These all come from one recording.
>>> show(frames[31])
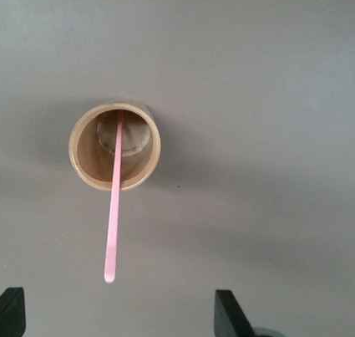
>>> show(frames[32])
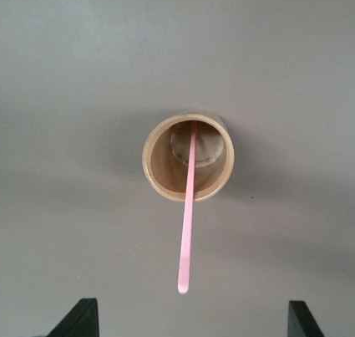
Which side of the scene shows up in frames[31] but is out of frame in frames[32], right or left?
right
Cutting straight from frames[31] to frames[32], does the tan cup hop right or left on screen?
right
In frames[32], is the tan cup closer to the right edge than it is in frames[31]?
yes
